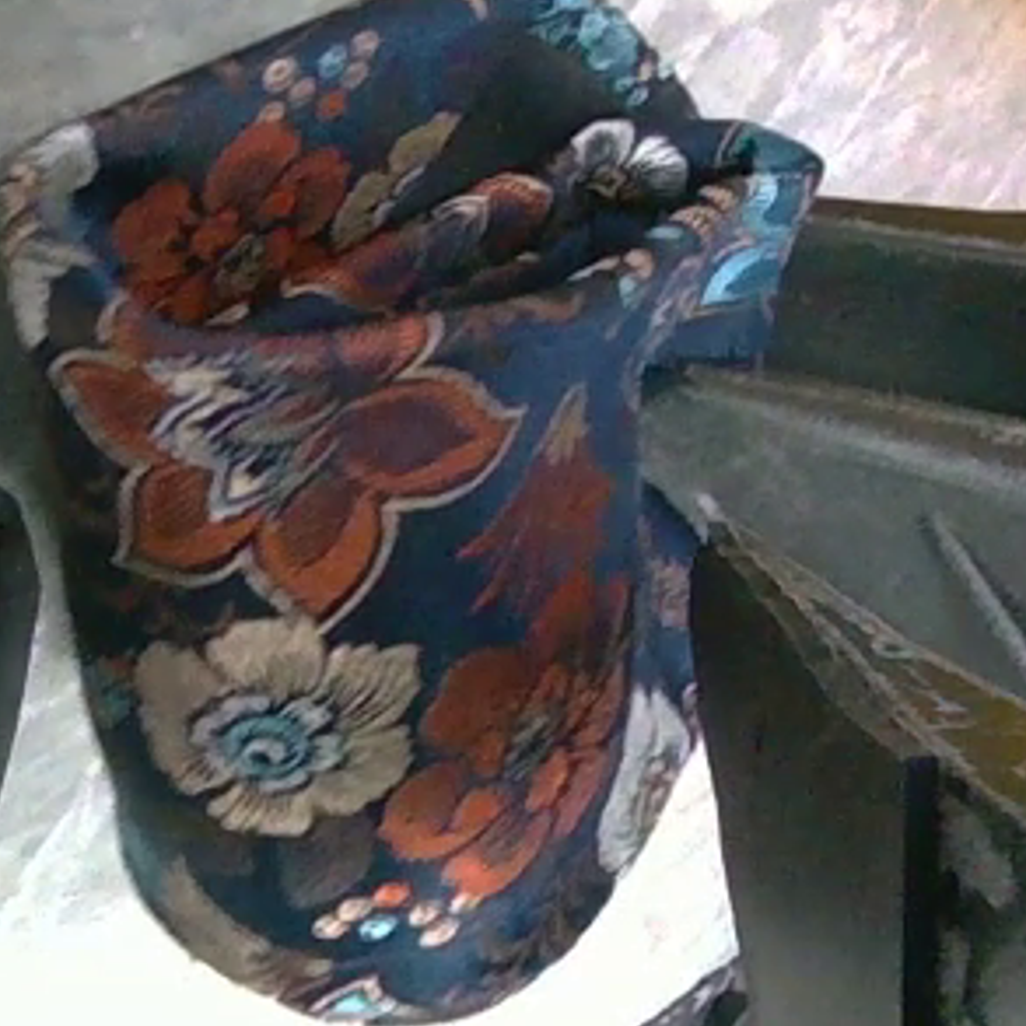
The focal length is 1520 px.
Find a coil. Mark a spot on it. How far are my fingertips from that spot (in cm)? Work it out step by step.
Where the fingertips would meet: pixel (347, 548), depth ≈ 14.9 cm
Coil: pixel (365, 537), depth ≈ 12.3 cm
Ahead = object depth − fingertip depth = 12.3 − 14.9 = -2.6 cm
Right of the fingertips ≈ 0.3 cm
Down from the fingertips ≈ -0.4 cm
Total distance = √(ahead² + right² + down²) = √((-2.6)² + 0.3² + (-0.4)²) = 2.6 cm
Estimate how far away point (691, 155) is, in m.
0.166
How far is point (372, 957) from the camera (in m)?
0.135
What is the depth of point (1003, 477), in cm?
15.6
